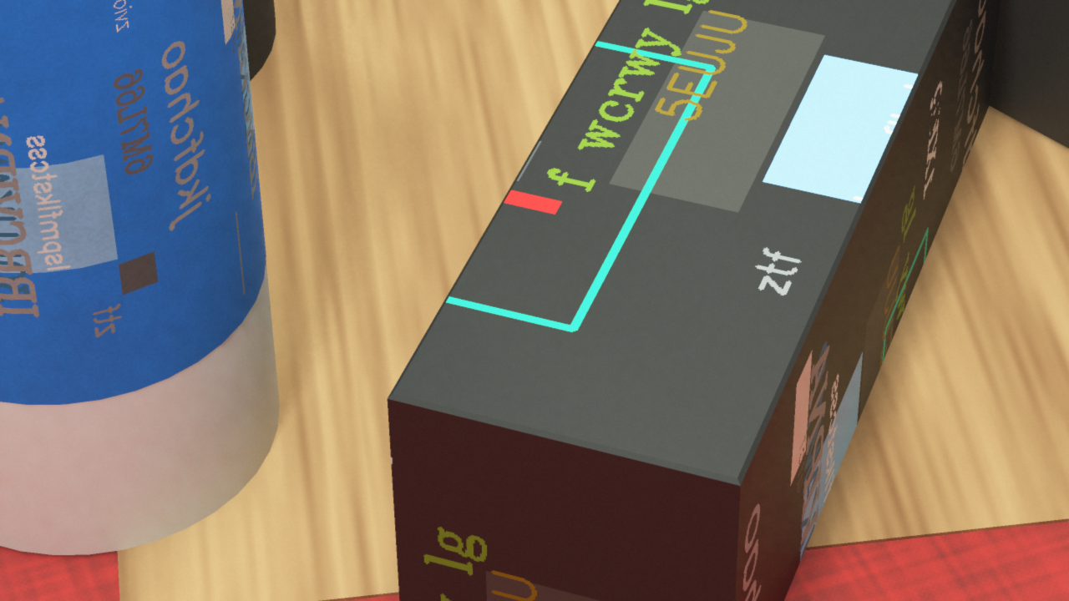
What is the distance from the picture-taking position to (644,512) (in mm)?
527

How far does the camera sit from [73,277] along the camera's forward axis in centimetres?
54.7

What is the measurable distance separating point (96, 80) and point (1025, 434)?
0.206m

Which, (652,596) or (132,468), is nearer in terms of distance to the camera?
(652,596)

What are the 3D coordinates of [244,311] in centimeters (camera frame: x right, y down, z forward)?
(-5.5, 0.2, 58.3)

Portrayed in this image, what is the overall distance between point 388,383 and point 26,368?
92 millimetres

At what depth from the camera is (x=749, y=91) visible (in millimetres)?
594

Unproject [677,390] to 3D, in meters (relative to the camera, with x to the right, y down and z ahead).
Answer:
(0.025, 0.015, 0.531)

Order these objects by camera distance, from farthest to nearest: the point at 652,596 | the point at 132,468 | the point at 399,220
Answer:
the point at 399,220 → the point at 132,468 → the point at 652,596

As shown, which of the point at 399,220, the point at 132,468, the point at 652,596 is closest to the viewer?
the point at 652,596

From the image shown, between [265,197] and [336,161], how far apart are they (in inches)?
0.76

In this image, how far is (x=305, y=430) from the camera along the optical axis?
0.619m

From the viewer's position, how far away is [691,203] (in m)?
0.569

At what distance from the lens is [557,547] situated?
0.541 meters

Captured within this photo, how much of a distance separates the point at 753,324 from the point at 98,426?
12.5 cm

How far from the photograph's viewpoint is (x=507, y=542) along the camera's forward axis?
0.545 meters

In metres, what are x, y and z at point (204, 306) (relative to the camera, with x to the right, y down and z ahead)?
(-0.061, 0.001, 0.569)

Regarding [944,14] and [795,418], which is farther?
[944,14]

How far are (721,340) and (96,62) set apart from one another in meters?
0.119

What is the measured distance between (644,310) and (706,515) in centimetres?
4.4

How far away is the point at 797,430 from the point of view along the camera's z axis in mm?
555

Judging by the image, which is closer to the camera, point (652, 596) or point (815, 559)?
point (652, 596)

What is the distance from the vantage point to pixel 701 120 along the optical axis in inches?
23.12
